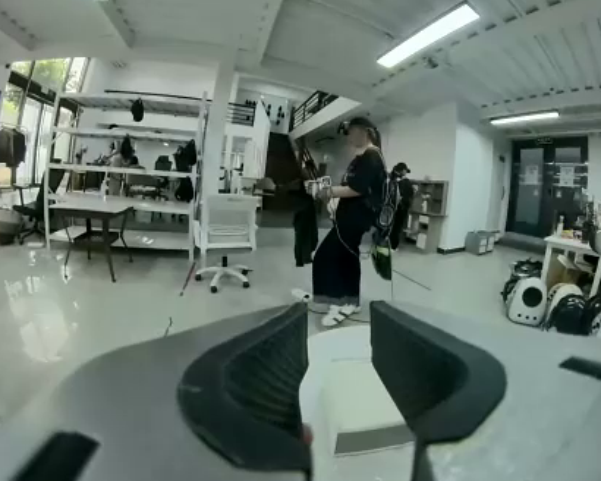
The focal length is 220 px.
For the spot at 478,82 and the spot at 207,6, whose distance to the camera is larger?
The spot at 478,82.

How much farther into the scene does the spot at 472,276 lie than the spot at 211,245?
0.50 meters.

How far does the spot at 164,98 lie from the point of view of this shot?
2.12 meters.

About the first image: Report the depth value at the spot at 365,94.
3.09 meters.

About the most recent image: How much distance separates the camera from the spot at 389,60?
1.69 meters.

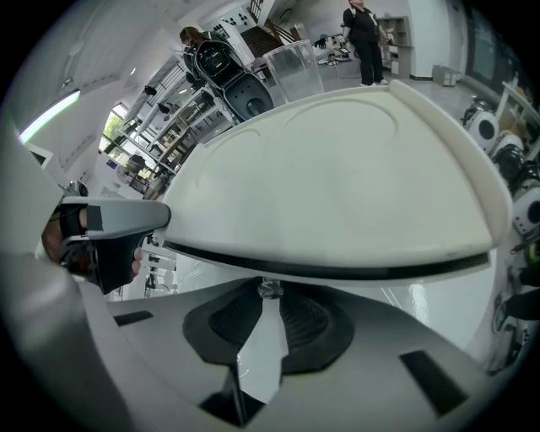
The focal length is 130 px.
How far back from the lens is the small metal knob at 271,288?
0.09 meters.

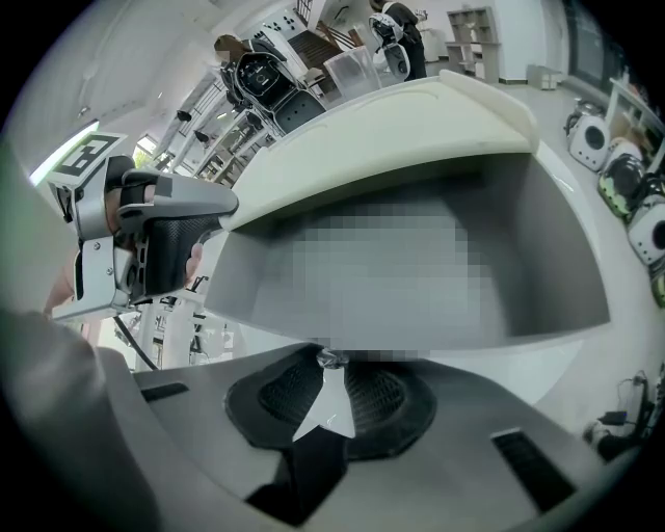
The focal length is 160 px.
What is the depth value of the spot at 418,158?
0.06 meters.

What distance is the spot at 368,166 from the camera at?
0.07 meters.

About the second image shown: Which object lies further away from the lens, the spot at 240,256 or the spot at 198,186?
The spot at 198,186.

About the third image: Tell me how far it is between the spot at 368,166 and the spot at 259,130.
3.20 meters.

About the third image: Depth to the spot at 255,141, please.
1.94 meters.

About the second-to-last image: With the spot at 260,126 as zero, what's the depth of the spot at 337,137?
-0.05 meters.

